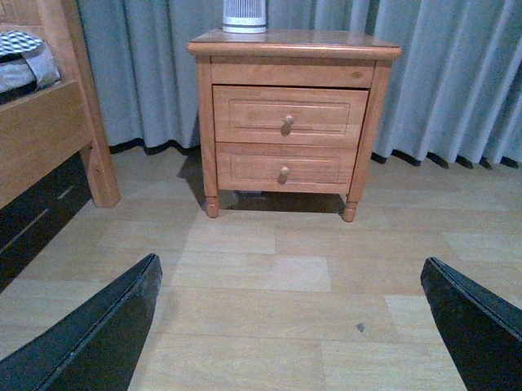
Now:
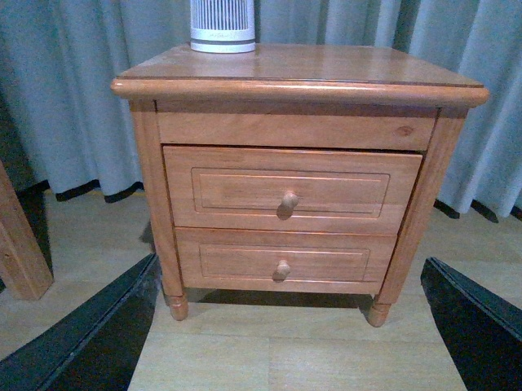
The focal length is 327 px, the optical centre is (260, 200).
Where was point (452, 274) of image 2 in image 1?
on the gripper
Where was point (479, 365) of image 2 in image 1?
on the gripper
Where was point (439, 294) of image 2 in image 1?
on the gripper
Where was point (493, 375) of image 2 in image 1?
on the gripper
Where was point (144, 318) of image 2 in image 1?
on the gripper
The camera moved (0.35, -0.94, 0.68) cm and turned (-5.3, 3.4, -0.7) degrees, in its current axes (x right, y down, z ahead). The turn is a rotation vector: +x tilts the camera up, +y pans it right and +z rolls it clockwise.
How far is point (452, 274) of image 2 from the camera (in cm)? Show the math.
Match in image 1: it moves with the camera, so can't triangulate
Depth ≈ 8.9 cm
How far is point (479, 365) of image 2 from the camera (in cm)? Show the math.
Match in image 1: it moves with the camera, so can't triangulate
Depth ≈ 7.9 cm
